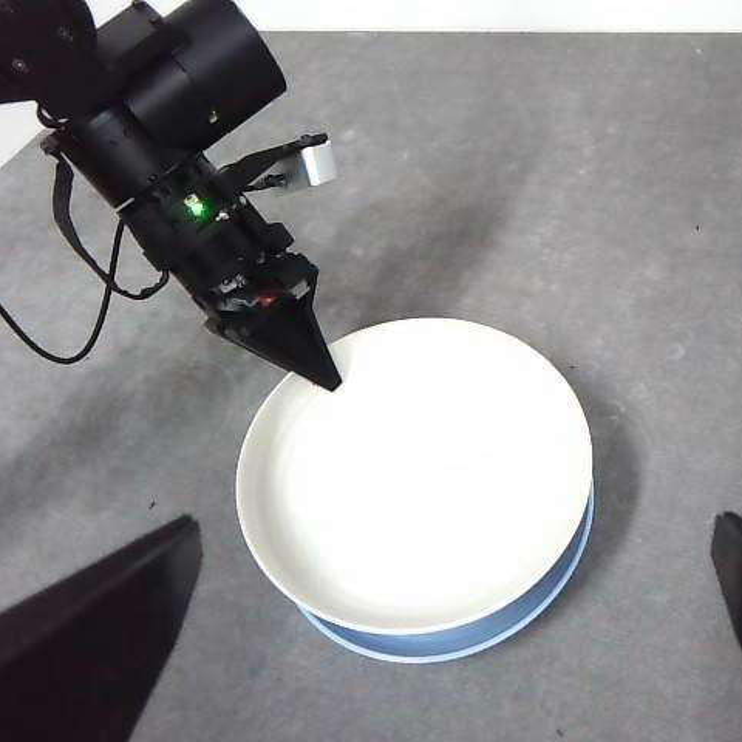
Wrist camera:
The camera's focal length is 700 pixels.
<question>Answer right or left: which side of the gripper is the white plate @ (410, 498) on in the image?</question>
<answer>left</answer>
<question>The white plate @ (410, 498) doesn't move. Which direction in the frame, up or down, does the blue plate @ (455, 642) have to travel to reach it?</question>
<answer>up</answer>
